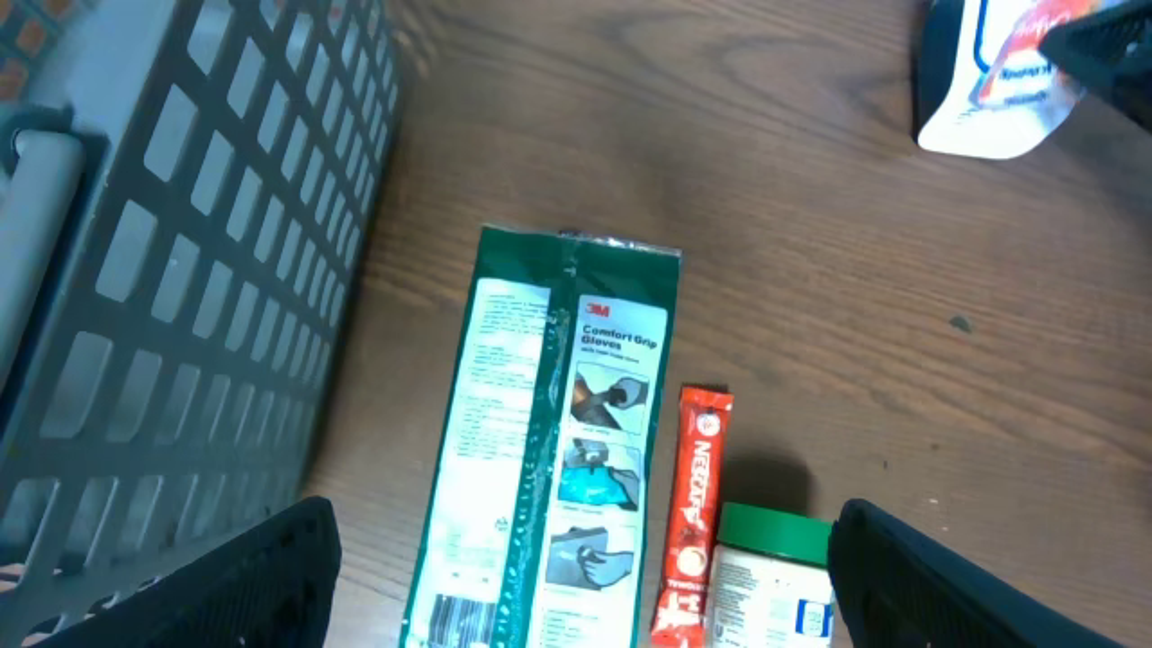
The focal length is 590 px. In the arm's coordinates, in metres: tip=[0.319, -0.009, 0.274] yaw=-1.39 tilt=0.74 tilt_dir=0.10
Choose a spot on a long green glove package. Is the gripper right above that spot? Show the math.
Long green glove package: at (526, 582)
Spot straight below the gripper: (542, 502)
Gap right in the picture ≈ -0.008 m
Gap up in the picture ≈ -0.045 m
Picture right, in the arm's axes = (cos(yaw), sin(yaw)) = (cos(-1.39), sin(-1.39)) = (0.180, -0.984)
Picture up, in the arm's axes = (-sin(yaw), cos(yaw)) = (0.984, 0.180)
Move = gap right × picture right + gap up × picture up = -0.008 × (0.180, -0.984) + (-0.045) × (0.984, 0.180) = (-0.046, 0.000) m
New position = tip + move = (0.319, -0.009) + (-0.046, 0.000) = (0.273, -0.009) m
Distance to move = √((-0.046)² + 0.000²) = 0.046 m
Lined up (within 0.02 m)? 0.046 ≥ 0.02, so no
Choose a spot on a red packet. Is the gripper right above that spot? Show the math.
Red packet: at (706, 404)
Spot straight below the gripper: (542, 502)
Gap right in the picture ≈ 0.105 m
Gap up in the picture ≈ 0.062 m
Picture right, in the arm's axes = (cos(yaw), sin(yaw)) = (cos(-1.39), sin(-1.39)) = (0.180, -0.984)
Picture up, in the arm's axes = (-sin(yaw), cos(yaw)) = (0.984, 0.180)
Move = gap right × picture right + gap up × picture up = 0.105 × (0.180, -0.984) + 0.062 × (0.984, 0.180) = (0.080, -0.092) m
New position = tip + move = (0.319, -0.009) + (0.080, -0.092) = (0.399, -0.101) m
Distance to move = √(0.080² + (-0.092)²) = 0.122 m
Lined up (within 0.02 m)? 0.122 ≥ 0.02, so no
